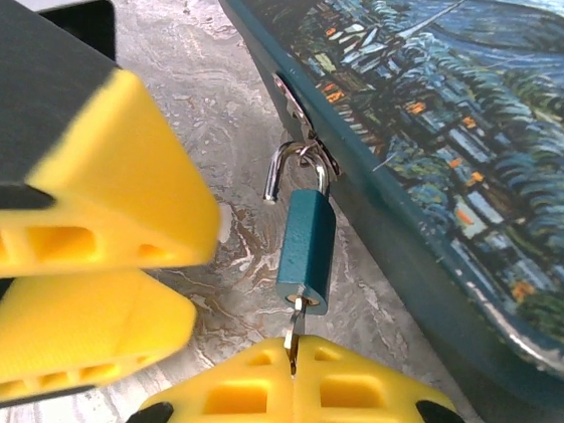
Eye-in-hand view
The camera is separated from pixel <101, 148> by 6.5 centimetres.
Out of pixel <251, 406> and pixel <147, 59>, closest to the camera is pixel <251, 406>.
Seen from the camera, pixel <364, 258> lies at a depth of 14.2 centimetres.
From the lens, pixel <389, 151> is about 7.2 centimetres away.
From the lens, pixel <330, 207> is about 10.1 centimetres away.
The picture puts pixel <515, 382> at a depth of 6.0 centimetres.
